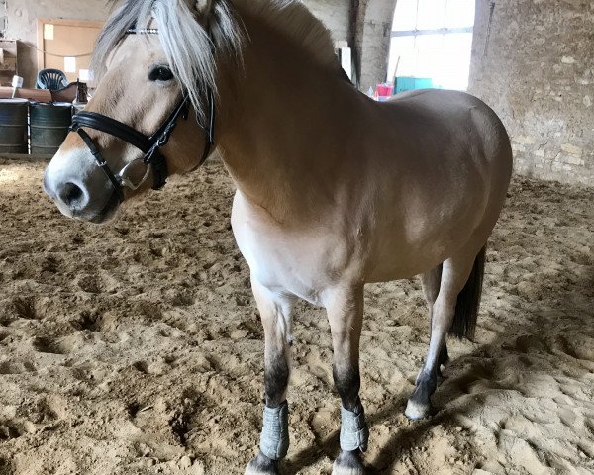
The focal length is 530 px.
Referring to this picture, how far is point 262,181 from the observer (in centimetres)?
152

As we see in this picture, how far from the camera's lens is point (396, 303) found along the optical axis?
337cm

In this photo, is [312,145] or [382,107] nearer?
[312,145]

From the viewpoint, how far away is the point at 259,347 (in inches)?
108

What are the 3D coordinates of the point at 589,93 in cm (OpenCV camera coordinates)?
(399, -197, 720)

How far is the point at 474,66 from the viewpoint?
29.4 ft

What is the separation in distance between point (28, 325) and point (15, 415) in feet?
2.70

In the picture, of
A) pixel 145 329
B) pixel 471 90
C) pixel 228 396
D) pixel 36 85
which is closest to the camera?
pixel 228 396

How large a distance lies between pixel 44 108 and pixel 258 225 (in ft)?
22.7

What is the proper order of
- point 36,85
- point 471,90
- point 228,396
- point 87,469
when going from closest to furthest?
point 87,469, point 228,396, point 471,90, point 36,85

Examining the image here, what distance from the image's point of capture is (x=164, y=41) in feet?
3.91

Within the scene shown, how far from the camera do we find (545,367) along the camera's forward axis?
2.61m

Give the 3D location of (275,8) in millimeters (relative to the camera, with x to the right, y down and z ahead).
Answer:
(-58, -626, 1442)

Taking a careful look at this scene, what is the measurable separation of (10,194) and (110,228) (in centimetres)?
171

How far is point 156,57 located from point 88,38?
12010 millimetres

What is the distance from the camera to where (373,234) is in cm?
167

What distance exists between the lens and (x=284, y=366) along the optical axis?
6.37 ft

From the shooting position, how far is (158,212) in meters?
5.03

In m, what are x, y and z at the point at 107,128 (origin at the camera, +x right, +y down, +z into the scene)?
(-0.43, -0.25, 1.20)

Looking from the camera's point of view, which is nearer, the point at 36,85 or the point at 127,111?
the point at 127,111

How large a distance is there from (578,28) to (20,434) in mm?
8034

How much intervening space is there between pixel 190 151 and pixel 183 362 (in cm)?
148
